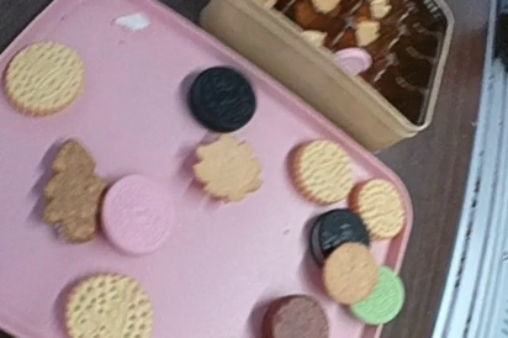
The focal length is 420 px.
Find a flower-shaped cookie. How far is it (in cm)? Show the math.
Pixel: (227, 169)
Edges: (212, 142), (243, 198)
Apparent span = √((243 - 212)² + (198 - 142)²) = 64 px
Physical span ≈ 4.0 cm
Depth = focal length · physical span / apparent span = 420 · 4.0 / 64 = 26.2 cm
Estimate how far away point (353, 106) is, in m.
0.285
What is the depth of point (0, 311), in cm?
17.5
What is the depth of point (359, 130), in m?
0.304
